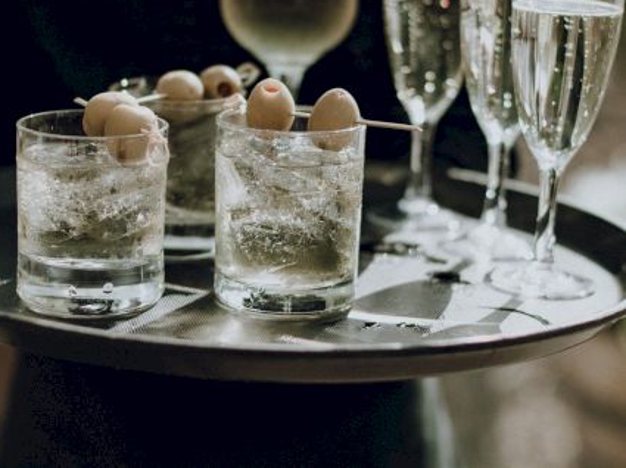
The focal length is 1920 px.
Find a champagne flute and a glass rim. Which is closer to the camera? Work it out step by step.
Champagne flute: pixel (491, 72), depth: about 101.1 cm
Glass rim: pixel (71, 136), depth: about 89.9 cm
Compare the depths: 89.9 < 101.1
Closer to the camera: glass rim
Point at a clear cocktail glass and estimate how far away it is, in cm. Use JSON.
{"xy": [89, 218], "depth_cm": 88.0}
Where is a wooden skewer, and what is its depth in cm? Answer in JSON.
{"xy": [373, 122], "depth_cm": 90.7}
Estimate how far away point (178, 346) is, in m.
0.839
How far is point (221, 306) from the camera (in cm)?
91.6
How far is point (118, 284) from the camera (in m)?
0.892
